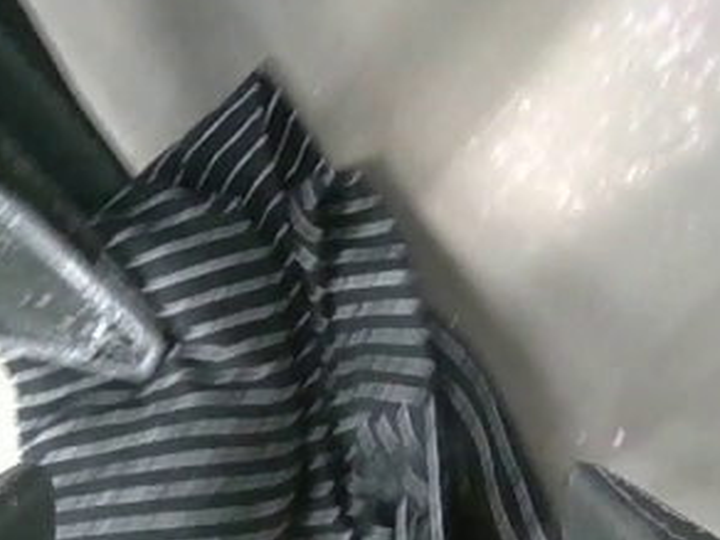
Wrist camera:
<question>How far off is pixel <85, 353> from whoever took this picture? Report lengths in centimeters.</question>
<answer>17.1</answer>
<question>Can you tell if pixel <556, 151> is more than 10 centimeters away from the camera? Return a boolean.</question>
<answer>true</answer>
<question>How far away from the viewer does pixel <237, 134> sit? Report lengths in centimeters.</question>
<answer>18.1</answer>
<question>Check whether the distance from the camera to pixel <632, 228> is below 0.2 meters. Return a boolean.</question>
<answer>true</answer>
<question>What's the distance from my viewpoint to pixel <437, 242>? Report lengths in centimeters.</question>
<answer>17.4</answer>
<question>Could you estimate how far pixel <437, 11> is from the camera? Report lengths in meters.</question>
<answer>0.165</answer>
